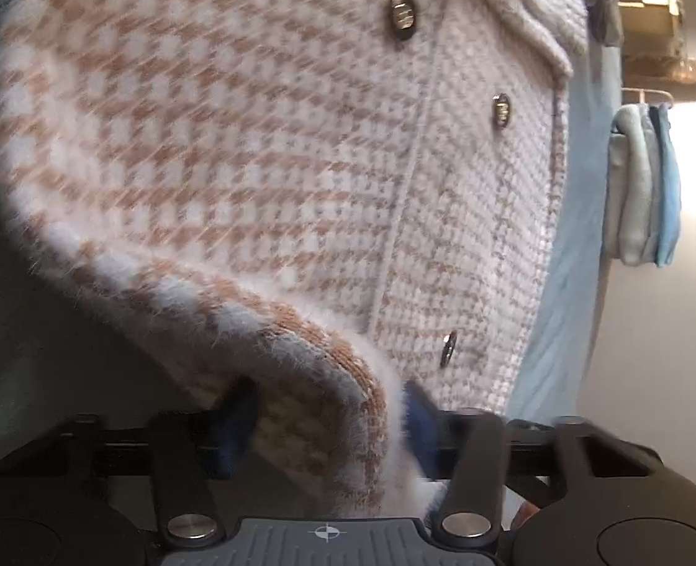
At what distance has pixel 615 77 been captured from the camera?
72.2 centimetres

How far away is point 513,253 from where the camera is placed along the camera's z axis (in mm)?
369

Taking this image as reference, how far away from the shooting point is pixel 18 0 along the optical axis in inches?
3.13

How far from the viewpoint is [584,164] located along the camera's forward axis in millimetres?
555

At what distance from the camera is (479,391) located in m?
0.372

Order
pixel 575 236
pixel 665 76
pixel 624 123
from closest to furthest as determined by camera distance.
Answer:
pixel 575 236 → pixel 624 123 → pixel 665 76

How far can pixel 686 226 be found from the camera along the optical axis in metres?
1.488

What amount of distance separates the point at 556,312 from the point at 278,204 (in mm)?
478

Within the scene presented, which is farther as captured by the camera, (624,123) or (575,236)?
(624,123)

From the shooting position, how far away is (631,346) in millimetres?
1617

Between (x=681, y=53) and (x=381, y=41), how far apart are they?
1.963 meters

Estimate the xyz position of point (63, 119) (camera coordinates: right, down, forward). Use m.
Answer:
(-0.076, -0.044, 0.102)

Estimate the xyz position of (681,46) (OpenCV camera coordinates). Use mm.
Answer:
(1352, -942, 1322)

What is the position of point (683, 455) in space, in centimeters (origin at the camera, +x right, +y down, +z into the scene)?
(138.6, 70.5, 144.3)

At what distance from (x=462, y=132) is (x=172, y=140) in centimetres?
18.3

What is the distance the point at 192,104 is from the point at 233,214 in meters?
0.042

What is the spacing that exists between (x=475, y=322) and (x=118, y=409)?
25.4 cm

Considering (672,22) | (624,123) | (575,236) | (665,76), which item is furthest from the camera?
(665,76)

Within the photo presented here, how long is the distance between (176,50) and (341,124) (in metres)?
0.084

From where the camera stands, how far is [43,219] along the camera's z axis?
92 mm

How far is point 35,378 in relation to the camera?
0.126 meters

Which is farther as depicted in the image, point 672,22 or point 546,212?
point 672,22
